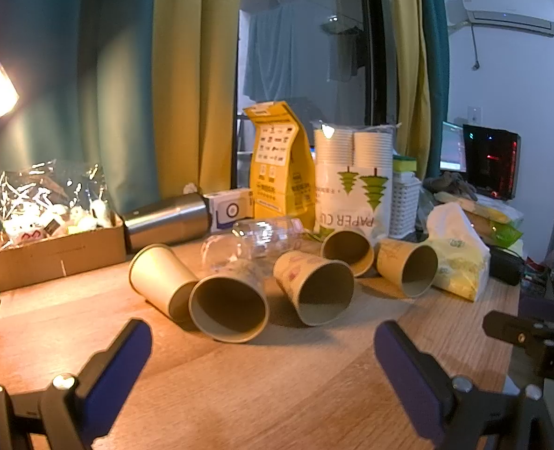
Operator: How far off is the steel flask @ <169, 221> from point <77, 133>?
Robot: 26.1 cm
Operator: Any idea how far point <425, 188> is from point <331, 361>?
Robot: 53.2 cm
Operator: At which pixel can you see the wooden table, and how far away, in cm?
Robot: <262, 410>, 18.3 cm
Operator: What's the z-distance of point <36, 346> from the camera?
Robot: 20.4 cm
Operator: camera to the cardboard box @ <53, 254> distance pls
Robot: 33.2 cm
